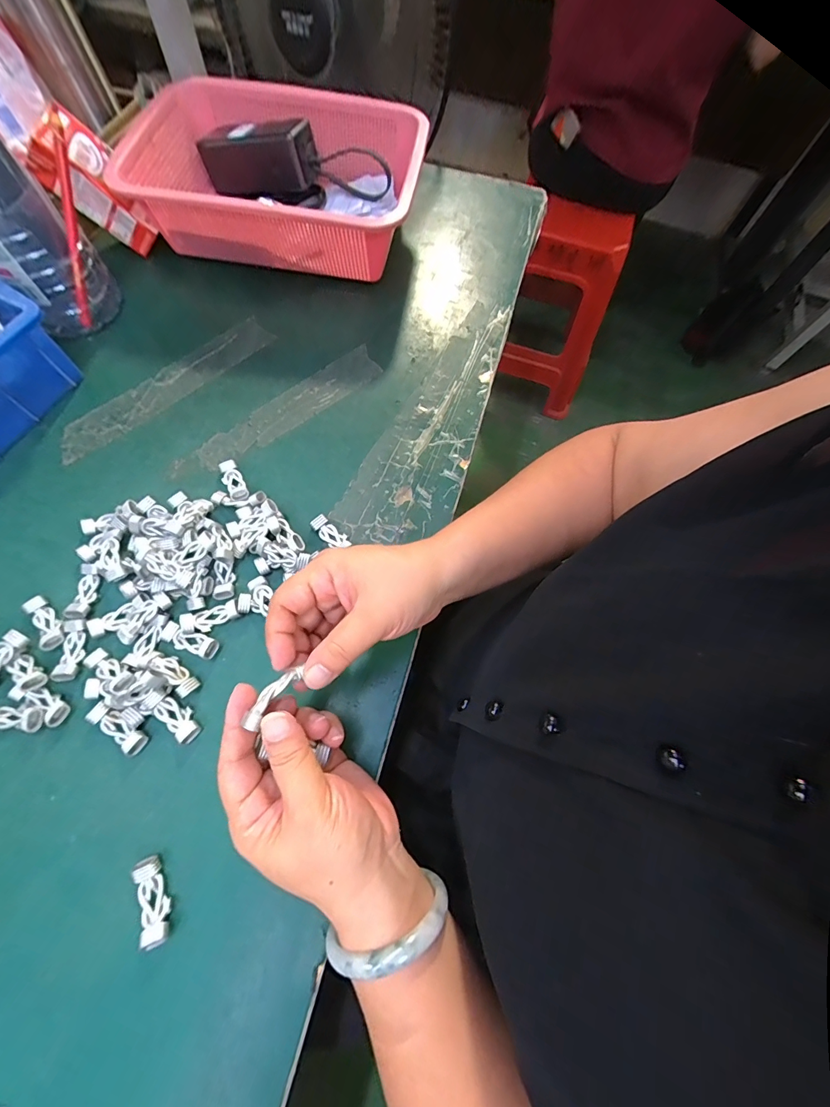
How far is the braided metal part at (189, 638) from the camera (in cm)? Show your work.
Opposite edges: (161, 630), (217, 653)
True size ~ 4.6 cm
Size in the image = sqrt((217 - 161)**2 + (653 - 630)**2) = 61 px
Focal length ~ 400 px
Distance = focal length * true size / size in the image = 400 * 4.6 / 61 = 30.2 cm
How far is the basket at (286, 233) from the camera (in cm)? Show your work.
Opposite edges: (109, 156), (413, 200)
True size ~ 35.0 cm
Size in the image = sqrt((413 - 109)**2 + (200 - 156)**2) = 307 px
Distance = focal length * true size / size in the image = 400 * 35.0 / 307 = 45.6 cm
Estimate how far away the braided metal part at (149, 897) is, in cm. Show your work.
Opposite edges: (148, 857), (158, 947)
True size ~ 5.5 cm
Size in the image = sqrt((158 - 148)**2 + (947 - 857)**2) = 91 px
Distance = focal length * true size / size in the image = 400 * 5.5 / 91 = 24.2 cm
